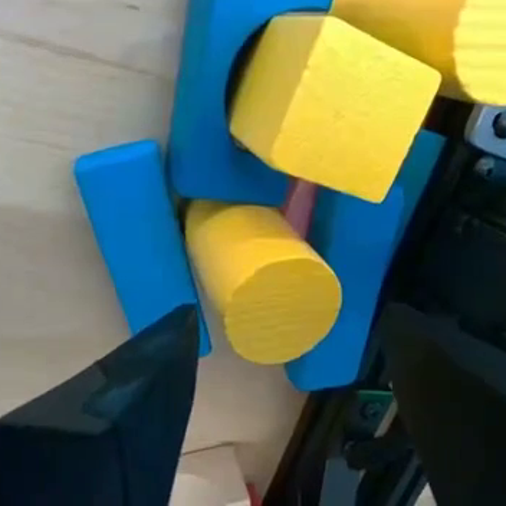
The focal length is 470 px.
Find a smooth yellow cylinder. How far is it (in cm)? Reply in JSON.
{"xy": [262, 282], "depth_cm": 11.3}
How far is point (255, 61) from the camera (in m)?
0.116
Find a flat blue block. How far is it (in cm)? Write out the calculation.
Position in the image: (132, 233)
Edge pixels: (99, 247), (177, 221)
Span in pixels = √((177 − 99)² + (247 − 221)²) = 82 px
Physical span ≈ 2.5 cm
Distance = focal length × physical span / span in pixels = 470 × 2.5 / 82 = 14.3 cm
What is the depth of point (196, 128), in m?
0.124
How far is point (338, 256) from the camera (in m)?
0.159
